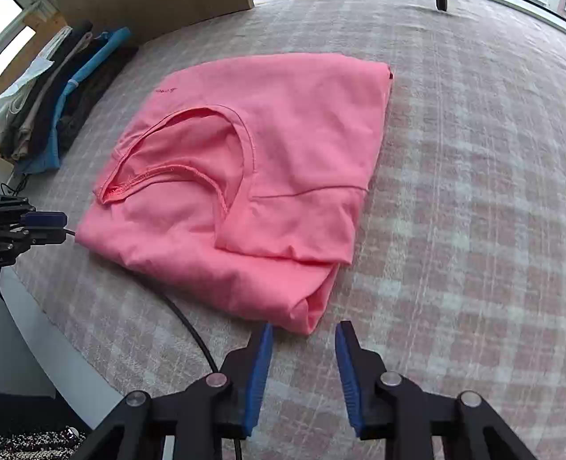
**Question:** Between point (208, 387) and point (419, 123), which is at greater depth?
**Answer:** point (419, 123)

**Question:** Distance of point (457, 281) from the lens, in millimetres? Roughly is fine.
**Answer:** 135

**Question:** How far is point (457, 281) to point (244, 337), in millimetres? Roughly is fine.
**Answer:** 137

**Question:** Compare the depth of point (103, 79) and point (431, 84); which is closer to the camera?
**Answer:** point (431, 84)

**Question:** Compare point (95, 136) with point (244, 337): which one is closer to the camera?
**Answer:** point (244, 337)

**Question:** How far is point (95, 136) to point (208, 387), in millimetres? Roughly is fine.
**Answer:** 442

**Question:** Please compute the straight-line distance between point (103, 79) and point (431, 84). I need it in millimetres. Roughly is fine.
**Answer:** 553

